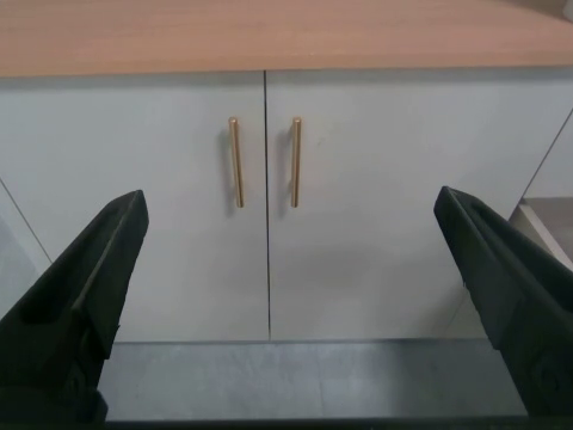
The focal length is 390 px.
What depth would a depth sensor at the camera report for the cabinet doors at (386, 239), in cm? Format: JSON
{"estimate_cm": 67.5}
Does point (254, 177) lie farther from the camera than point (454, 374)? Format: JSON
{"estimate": false}
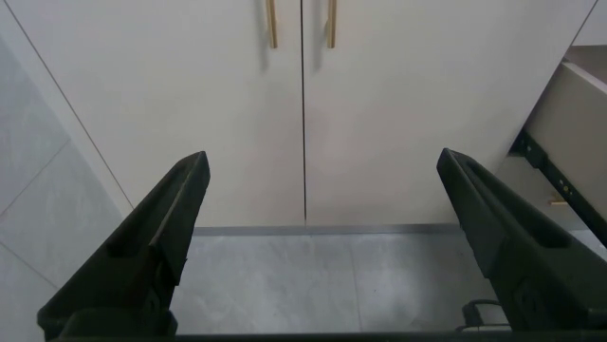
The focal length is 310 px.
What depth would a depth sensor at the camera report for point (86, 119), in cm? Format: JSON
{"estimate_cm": 53.9}
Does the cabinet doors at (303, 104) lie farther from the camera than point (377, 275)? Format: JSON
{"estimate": false}
